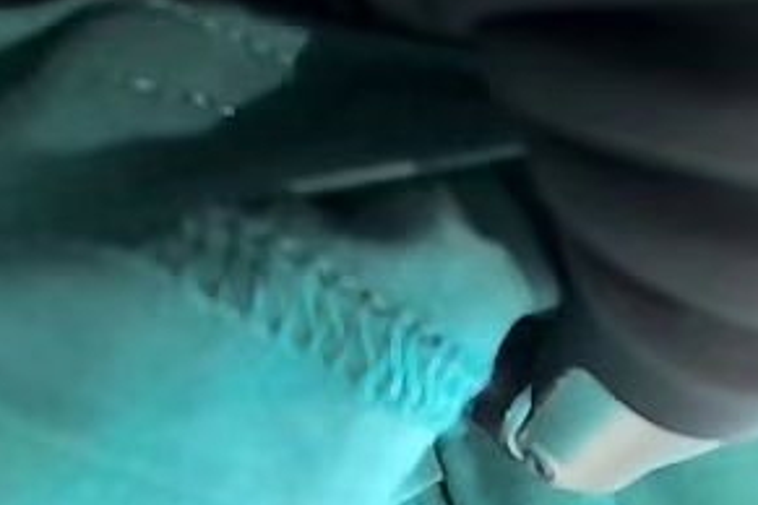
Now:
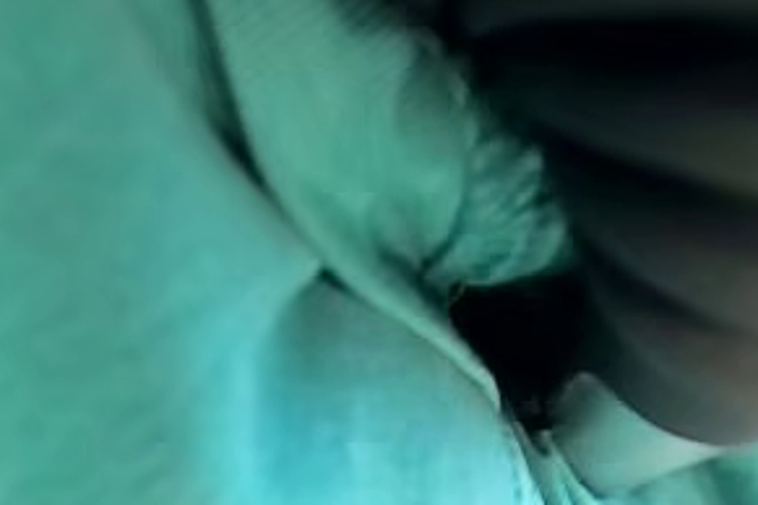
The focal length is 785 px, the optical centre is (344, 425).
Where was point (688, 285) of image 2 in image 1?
on the gripper
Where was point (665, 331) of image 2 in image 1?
on the gripper
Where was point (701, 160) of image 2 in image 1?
on the gripper
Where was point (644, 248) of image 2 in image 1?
on the gripper
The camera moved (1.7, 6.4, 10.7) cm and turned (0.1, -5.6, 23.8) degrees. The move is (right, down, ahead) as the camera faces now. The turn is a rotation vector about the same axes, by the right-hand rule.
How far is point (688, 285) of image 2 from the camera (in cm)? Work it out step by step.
Same point in image 1: it moves with the camera, so can't triangulate
Depth ≈ 7.3 cm
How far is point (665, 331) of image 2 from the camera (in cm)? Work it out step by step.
Same point in image 1: it moves with the camera, so can't triangulate
Depth ≈ 7.9 cm
